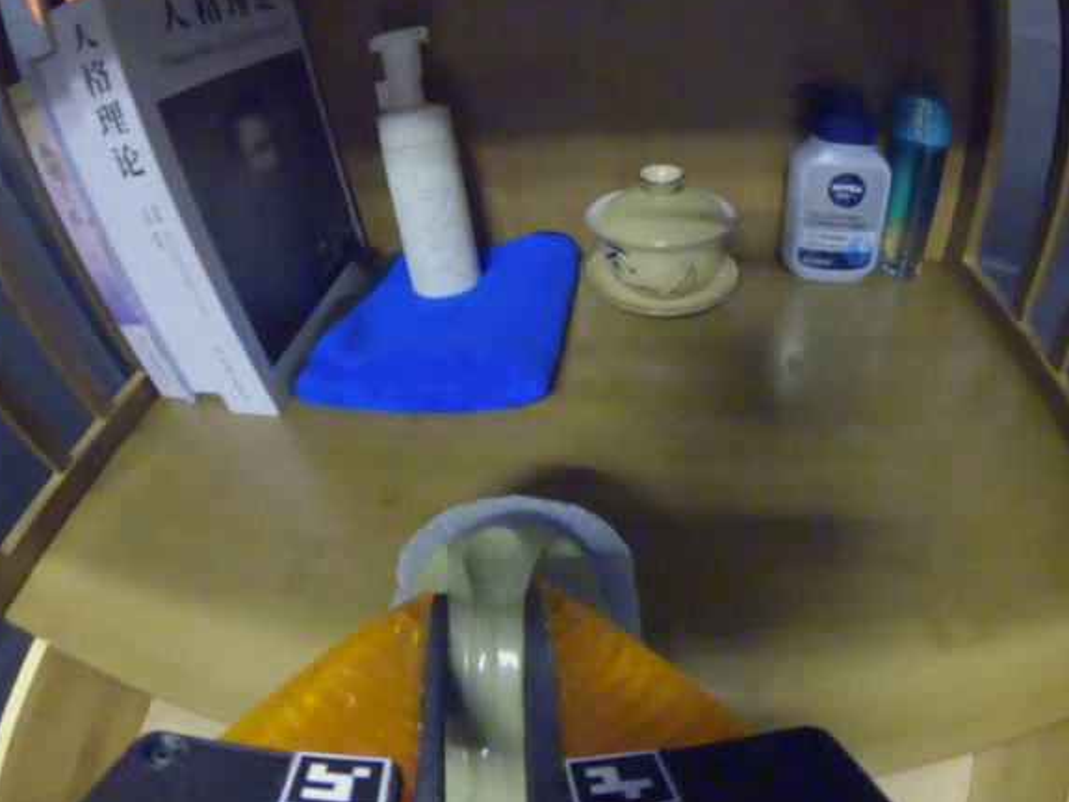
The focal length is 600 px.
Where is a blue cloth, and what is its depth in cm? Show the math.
Pixel: (414, 353)
Opposite edges: (316, 346), (568, 315)
Apparent size = √((568 − 316)² + (346 − 315)²) = 254 px
Physical size ≈ 13.5 cm
Depth = focal length × physical size ÷ apparent size = 600 × 13.5 ÷ 254 = 31.9 cm
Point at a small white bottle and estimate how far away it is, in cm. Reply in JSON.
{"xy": [836, 205], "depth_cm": 29.3}
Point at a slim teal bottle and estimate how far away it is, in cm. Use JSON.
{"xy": [917, 116], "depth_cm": 24.7}
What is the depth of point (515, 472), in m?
0.255
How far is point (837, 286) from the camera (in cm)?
32.9
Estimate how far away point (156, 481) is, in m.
0.276
